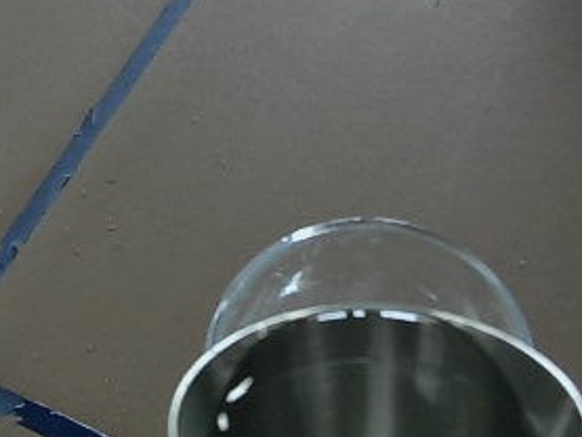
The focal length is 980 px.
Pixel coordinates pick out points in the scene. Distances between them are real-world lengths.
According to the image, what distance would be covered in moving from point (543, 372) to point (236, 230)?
0.242 m

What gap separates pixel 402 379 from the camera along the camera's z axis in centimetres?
20.6

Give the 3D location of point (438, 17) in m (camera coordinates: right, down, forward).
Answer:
(0.072, -0.099, 0.480)

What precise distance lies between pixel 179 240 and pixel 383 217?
0.089 m

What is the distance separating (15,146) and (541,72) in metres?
0.247

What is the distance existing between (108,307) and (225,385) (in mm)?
216

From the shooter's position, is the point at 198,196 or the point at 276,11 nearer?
the point at 198,196

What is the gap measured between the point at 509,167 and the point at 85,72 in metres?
0.203

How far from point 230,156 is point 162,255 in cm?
5.7

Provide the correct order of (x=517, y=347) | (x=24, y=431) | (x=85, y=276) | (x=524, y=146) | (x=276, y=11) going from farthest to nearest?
(x=276, y=11)
(x=524, y=146)
(x=85, y=276)
(x=24, y=431)
(x=517, y=347)

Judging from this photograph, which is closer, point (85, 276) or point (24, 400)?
point (24, 400)

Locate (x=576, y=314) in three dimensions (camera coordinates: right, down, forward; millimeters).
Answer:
(117, 39, 403)

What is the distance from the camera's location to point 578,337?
0.398 meters

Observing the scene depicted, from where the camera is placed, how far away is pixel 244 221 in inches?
16.73

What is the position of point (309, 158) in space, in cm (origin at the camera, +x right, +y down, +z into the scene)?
(0.9, -2.7, 44.0)

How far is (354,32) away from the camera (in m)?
0.476

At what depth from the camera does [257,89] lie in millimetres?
460

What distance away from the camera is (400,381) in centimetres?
20.6

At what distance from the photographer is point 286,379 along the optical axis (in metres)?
0.205

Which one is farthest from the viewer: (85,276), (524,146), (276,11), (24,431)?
(276,11)

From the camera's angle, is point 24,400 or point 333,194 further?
point 333,194

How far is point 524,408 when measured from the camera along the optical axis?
197 mm

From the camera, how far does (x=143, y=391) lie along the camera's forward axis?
38.8cm
